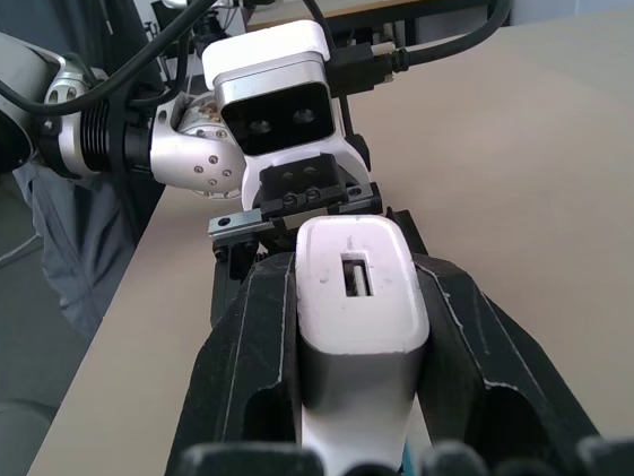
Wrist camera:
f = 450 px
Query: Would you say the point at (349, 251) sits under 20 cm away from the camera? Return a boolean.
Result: true
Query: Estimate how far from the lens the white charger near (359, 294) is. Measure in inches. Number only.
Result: 3.2
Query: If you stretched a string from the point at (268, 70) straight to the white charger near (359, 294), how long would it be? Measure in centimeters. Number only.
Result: 10.4
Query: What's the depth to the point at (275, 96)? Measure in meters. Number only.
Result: 0.155
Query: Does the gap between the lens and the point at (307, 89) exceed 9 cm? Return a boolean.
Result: true
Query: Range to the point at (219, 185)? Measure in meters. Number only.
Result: 0.269
